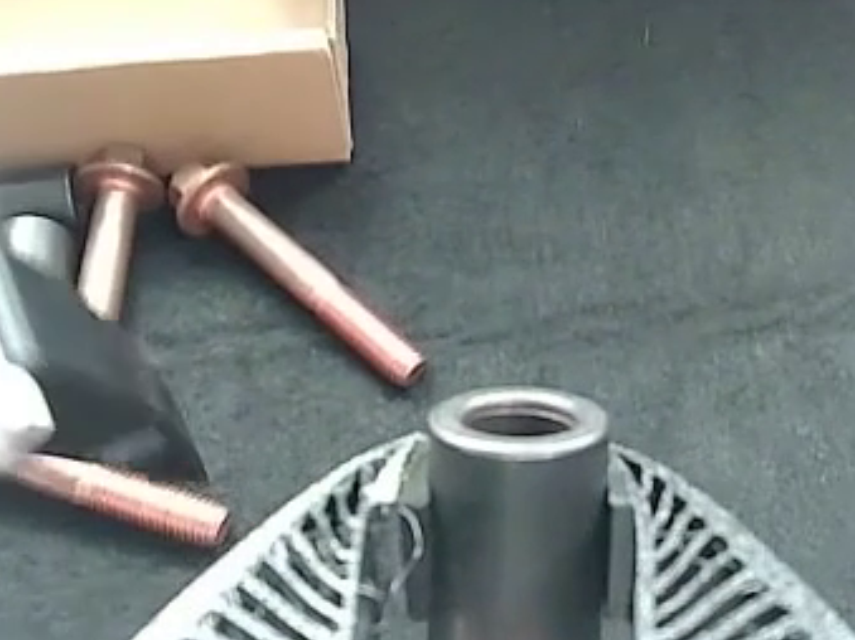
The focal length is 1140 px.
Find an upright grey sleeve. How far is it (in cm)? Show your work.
Position in the image: (515, 578)
Edge pixels: (427, 569), (608, 584)
Apparent size = √((608 - 427)² + (584 - 569)²) = 182 px
Actual size ≈ 2.0 cm
Distance = focal length · actual size / apparent size = 1140 · 2.0 / 182 = 12.5 cm
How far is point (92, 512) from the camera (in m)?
0.248
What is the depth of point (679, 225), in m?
0.297
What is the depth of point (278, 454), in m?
0.257
